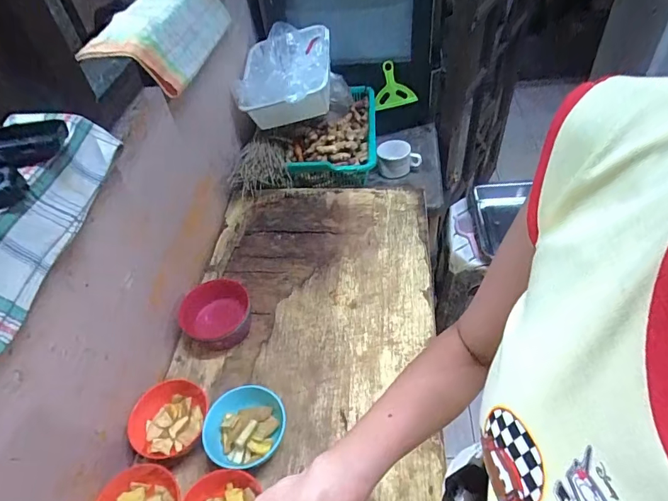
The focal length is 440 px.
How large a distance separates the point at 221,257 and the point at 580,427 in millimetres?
785

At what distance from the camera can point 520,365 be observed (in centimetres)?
24.2

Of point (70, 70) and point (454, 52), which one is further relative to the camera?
point (454, 52)

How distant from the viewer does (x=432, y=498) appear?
568 mm

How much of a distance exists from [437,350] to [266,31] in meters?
1.182

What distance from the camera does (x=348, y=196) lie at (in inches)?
39.18

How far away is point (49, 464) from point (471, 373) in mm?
466

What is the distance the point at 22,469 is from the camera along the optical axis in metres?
0.452

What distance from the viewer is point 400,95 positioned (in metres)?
1.304

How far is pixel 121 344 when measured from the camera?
62.6 cm

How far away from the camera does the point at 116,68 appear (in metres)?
0.679

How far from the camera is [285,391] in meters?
0.695

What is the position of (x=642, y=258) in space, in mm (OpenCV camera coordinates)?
(133, 4, 190)

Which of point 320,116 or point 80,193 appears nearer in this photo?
point 80,193

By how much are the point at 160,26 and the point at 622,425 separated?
36.29 inches

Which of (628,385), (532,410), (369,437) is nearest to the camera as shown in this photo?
(628,385)

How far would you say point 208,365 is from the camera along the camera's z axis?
0.739m

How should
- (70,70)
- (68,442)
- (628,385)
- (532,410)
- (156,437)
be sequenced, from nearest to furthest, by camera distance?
1. (628,385)
2. (532,410)
3. (68,442)
4. (70,70)
5. (156,437)

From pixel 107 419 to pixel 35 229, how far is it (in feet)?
0.903

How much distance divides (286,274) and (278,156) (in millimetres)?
366

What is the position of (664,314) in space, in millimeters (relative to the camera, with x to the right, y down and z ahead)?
(133, 26, 176)

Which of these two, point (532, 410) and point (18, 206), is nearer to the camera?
point (532, 410)

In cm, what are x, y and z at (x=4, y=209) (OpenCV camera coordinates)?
(-33.5, -4.2, 44.8)
